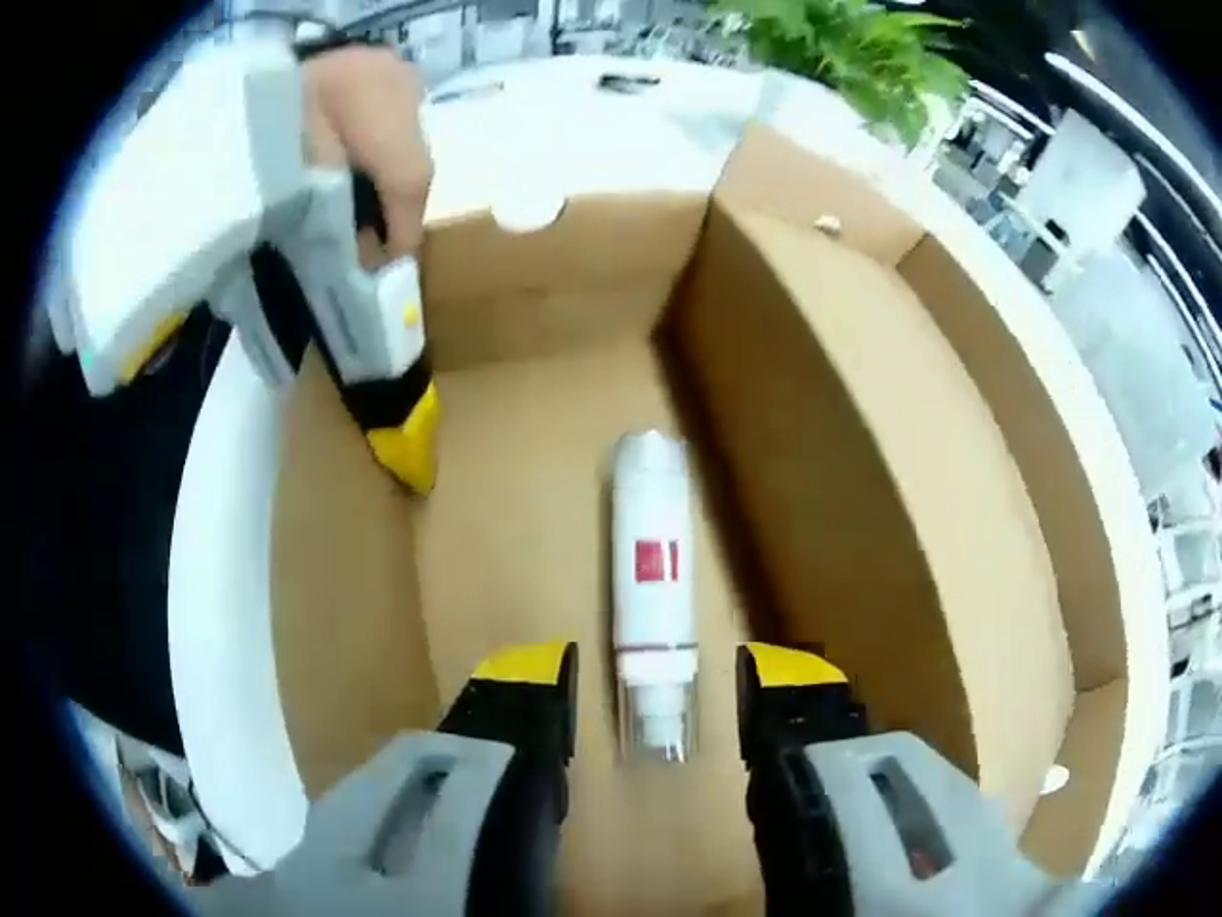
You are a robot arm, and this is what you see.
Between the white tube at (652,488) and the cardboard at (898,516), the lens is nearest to the cardboard.
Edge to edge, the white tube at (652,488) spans 3 centimetres.
